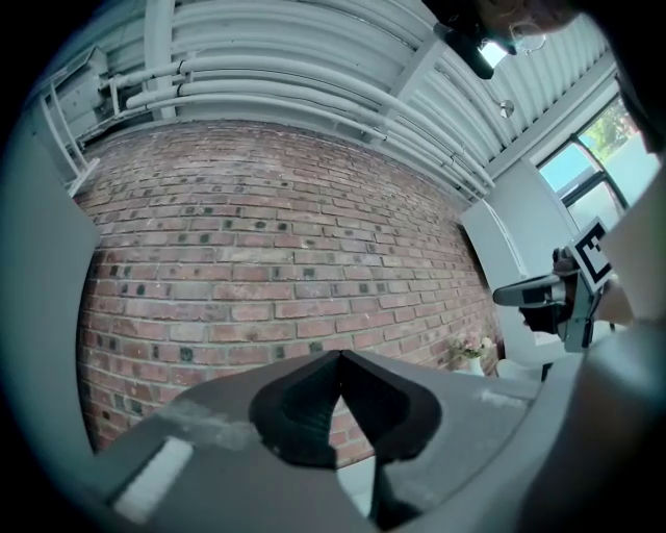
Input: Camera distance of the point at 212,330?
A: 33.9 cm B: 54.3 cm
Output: A
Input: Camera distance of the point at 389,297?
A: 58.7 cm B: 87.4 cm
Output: A
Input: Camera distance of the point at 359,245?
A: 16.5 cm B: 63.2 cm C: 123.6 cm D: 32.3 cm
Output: B
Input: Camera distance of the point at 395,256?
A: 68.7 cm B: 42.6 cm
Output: A
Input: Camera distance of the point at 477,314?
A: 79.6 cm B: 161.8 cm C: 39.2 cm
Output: A
